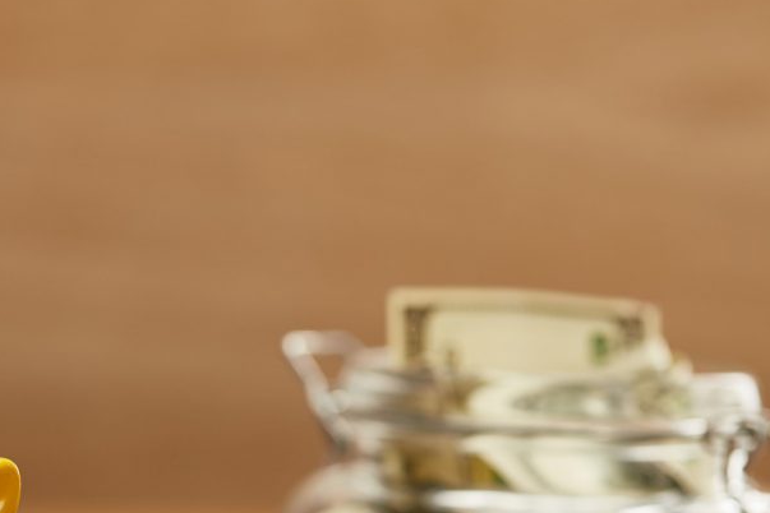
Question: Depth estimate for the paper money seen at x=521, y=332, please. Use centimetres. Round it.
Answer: Around 57 cm.

